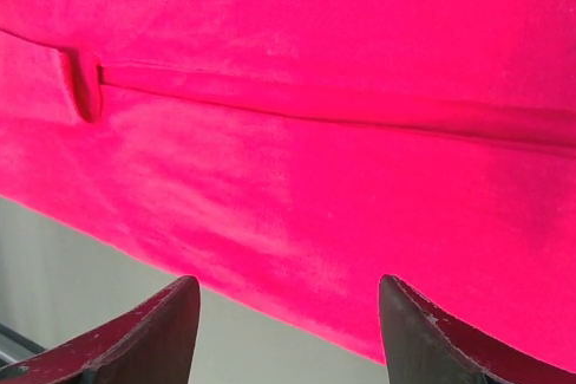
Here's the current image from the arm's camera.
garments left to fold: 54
Distance from the jaw tips to the point seen at (335,111) along the approach axis? Answer in millimetres. Answer in a sentence.
Moving straight along its axis, the tool tip reaches the level of the point seen at (335,111) after 106 millimetres.
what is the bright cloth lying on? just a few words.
a plain grey surface
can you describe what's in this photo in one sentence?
a bright pinkish-red piece of cloth with a long fold lies across a grey surface, with two dark gripper fingers at the bottom edge.
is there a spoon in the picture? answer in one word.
no
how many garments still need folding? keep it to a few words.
54 garments
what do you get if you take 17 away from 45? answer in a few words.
28
